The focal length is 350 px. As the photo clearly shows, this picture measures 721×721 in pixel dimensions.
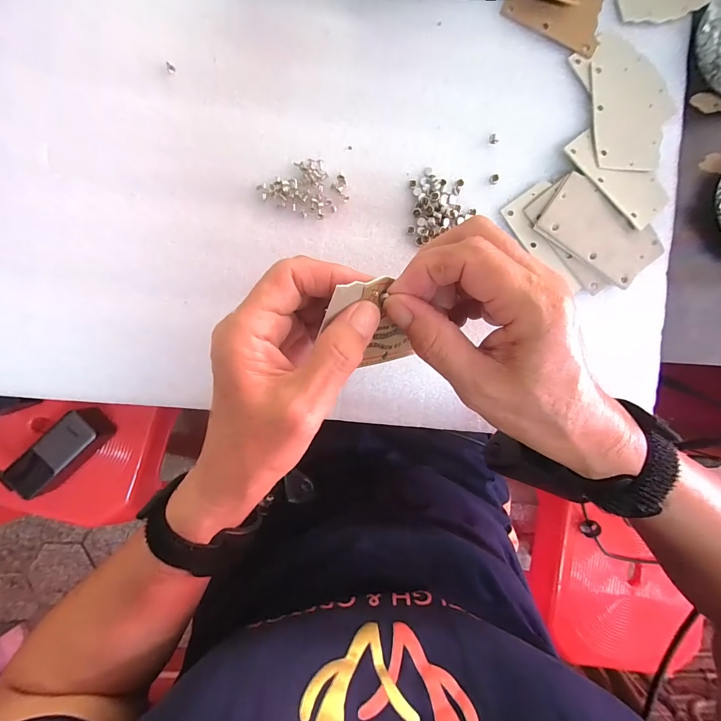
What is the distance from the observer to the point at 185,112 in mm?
258

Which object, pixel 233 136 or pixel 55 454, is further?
pixel 55 454

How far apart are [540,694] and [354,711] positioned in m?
0.090

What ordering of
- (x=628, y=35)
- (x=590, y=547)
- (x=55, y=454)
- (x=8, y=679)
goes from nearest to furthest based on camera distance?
(x=8, y=679)
(x=628, y=35)
(x=55, y=454)
(x=590, y=547)

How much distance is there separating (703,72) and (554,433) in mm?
346

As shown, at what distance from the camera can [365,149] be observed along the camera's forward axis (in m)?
0.267

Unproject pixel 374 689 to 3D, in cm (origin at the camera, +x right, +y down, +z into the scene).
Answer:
(0.7, 16.2, 17.1)

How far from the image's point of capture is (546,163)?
0.272 metres

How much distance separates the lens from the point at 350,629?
0.647ft

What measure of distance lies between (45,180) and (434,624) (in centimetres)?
38.5

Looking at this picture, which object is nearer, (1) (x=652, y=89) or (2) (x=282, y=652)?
(2) (x=282, y=652)

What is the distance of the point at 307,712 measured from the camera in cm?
16.0

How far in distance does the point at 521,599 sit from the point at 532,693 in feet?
0.450

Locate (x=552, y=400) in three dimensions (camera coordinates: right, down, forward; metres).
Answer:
(0.087, 0.018, 0.158)

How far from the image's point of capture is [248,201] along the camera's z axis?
263 mm

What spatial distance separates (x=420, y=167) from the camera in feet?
0.878

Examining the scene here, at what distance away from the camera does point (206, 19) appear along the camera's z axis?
25.8 cm

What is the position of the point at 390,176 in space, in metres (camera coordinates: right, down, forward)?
(0.023, -0.141, 0.268)

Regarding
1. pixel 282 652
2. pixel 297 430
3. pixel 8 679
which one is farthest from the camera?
pixel 8 679

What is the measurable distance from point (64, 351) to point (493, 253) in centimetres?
28.7

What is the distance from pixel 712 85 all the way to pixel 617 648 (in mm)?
717

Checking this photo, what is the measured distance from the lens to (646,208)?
27.0 cm

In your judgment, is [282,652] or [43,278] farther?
[43,278]
